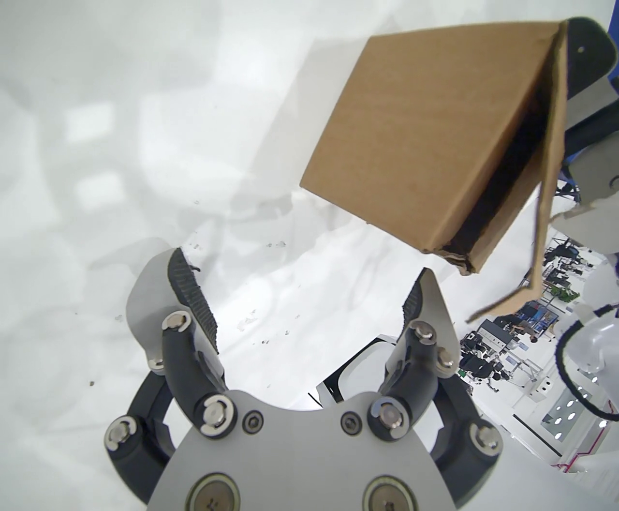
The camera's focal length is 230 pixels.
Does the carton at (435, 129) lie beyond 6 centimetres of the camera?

Yes

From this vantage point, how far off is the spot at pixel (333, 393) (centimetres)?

Roughly 48.7 centimetres.

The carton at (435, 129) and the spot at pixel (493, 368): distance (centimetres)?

About 814.3 centimetres, straight-line.

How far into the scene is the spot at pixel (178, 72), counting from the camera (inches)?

3.1 inches from the camera.

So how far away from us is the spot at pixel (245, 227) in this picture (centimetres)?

The depth is 12.6 centimetres.

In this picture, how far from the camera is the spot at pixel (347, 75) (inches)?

Maybe 4.4 inches.

